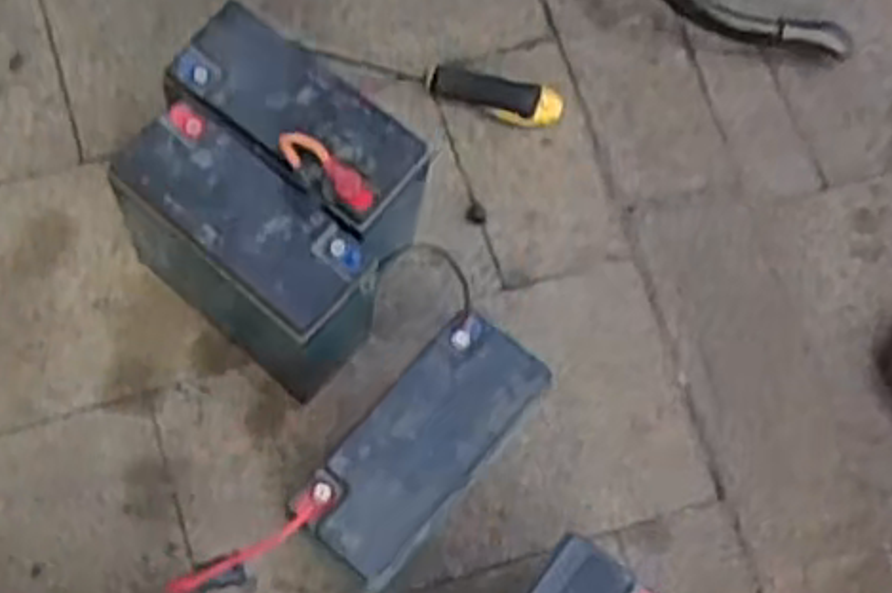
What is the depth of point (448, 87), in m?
0.985
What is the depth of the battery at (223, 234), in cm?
85.6
